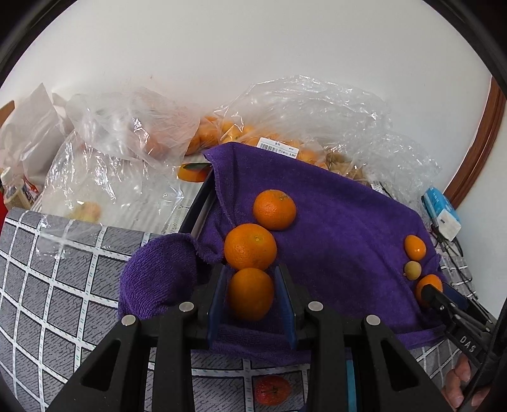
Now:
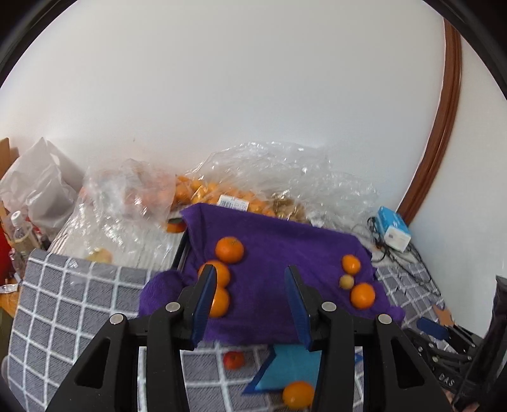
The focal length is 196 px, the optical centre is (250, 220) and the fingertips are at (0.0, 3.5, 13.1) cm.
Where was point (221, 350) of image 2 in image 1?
[253, 372]
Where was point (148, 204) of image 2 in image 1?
[159, 141]
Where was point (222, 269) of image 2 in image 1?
[265, 238]
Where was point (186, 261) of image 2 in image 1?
[207, 222]
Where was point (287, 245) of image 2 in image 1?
[347, 212]
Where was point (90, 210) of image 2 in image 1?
[80, 152]
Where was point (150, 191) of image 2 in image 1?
[164, 124]
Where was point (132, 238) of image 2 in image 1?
[131, 185]
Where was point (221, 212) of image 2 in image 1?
[263, 156]
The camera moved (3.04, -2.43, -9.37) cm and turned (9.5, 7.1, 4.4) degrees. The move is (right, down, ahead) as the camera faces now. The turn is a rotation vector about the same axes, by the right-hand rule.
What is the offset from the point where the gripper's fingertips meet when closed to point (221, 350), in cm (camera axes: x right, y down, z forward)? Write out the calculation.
In image 1: (253, 372)
Lens distortion: large, but it mostly cancels out here
With the camera's turn undone = (253, 372) rotated by (-9.5, -7.1, -4.4) degrees = (242, 433)
Shift in y = 433 - 350 = 83 px
Pixels from centre = 433 - 220 = 213 px
Depth = (focal length * move down - pixels from centre * move ahead) / shift = (196 * (-2.43) - 213 * (-9.37)) / 83 = (-476.28 - (-1995.81)) / 83 = 1519.53 / 83 = 18.3 cm
Right of the camera ~ -3.2 cm
Down from the camera ~ 14.6 cm
From the fingertips = (right, down, depth) - fingertips = (-3.2, 14.6, 18.3) - (0.0, 3.5, 13.1) = (-3.2, 11.1, 5.2) cm
If I closed now, would that point be between the fingertips? no
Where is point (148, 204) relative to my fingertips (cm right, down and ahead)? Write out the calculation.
In image 1: (159, 141)
Lens distortion: too large to triangulate
Depth by eye ~ 27.4 cm
Right of the camera ~ -15.9 cm
Down from the camera ~ -2.5 cm
From the fingertips = (right, down, depth) - fingertips = (-15.9, -2.5, 27.4) - (0.0, 3.5, 13.1) = (-15.9, -6.0, 14.3) cm
If I closed now, would that point be between the fingertips? no
